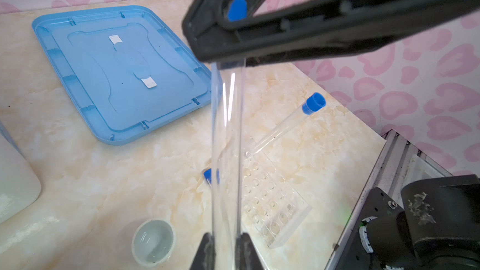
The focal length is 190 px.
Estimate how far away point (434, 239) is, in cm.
19.0
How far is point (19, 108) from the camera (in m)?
0.28
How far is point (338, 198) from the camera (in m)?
0.33
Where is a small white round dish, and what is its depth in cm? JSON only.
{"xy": [153, 238], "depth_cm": 22.0}
